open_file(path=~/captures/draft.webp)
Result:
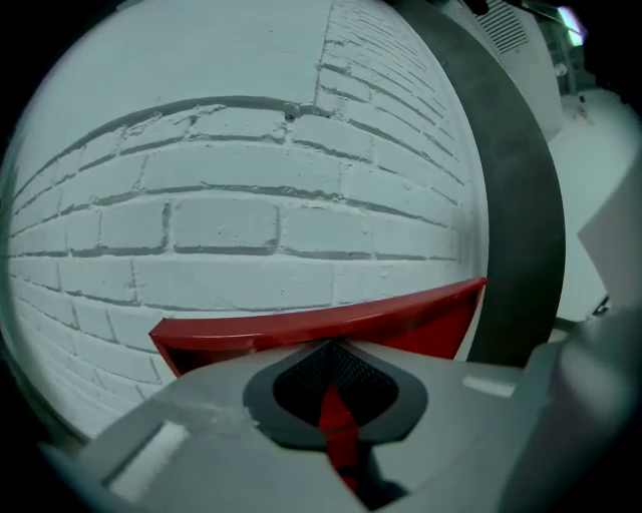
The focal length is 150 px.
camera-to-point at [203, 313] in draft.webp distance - 12.8 cm
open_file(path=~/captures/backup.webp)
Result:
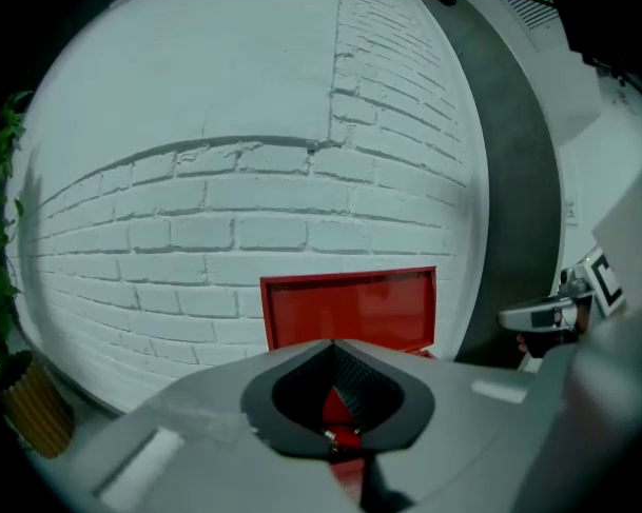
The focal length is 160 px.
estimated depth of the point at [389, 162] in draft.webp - 18.6 cm
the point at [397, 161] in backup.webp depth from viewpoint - 26.5 cm
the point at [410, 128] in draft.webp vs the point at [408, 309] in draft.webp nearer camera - the point at [408, 309] in draft.webp
